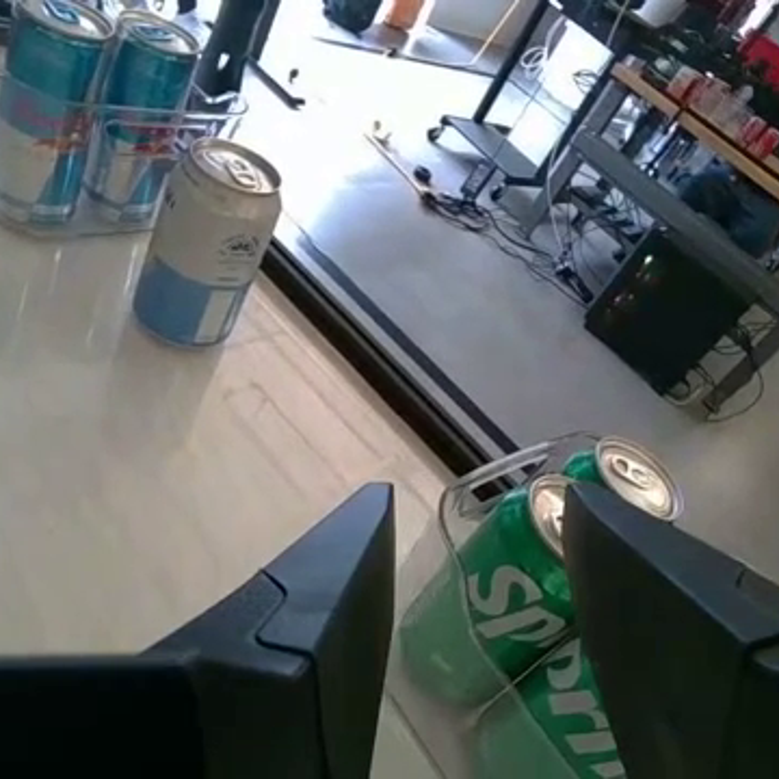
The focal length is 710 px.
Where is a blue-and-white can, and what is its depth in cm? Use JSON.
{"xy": [219, 208], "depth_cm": 39.4}
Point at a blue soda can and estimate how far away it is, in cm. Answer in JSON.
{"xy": [31, 143], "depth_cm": 43.2}
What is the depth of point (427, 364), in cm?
231.6
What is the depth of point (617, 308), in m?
3.018
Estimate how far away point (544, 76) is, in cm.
437.7
